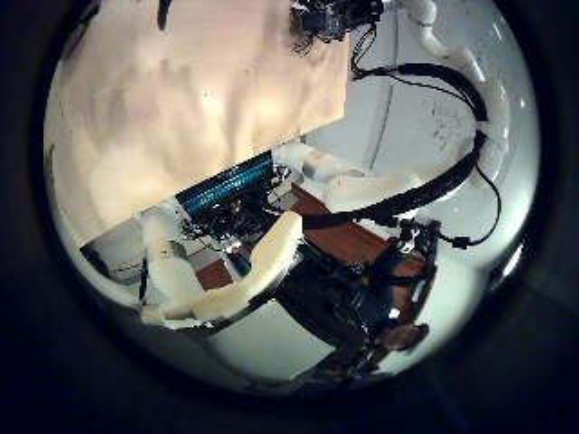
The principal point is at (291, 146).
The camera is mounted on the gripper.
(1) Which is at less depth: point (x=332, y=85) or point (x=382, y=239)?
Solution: point (x=332, y=85)
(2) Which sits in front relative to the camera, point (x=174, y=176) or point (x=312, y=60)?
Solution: point (x=174, y=176)
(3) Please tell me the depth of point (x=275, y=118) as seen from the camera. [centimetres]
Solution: 37.3 cm
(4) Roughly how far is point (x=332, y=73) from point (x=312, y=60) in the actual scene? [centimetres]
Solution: 13.7 cm
